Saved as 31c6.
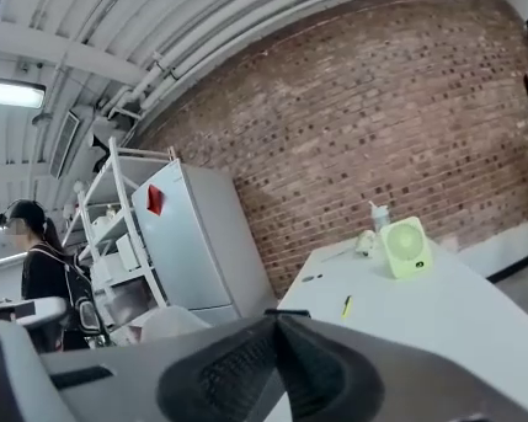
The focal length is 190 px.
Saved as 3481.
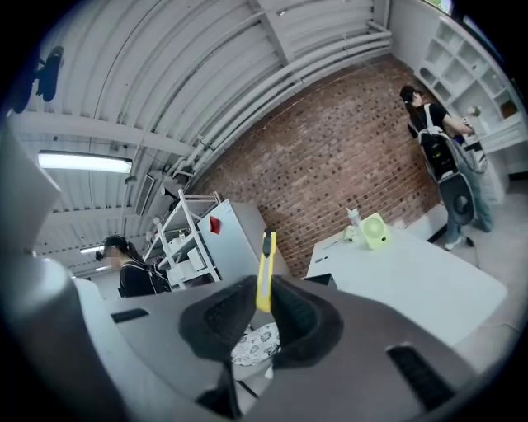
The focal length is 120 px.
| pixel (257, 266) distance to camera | 3 ft |
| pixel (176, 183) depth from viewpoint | 6 ft |
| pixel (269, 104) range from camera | 4 ft |
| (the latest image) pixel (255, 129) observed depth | 5 ft |
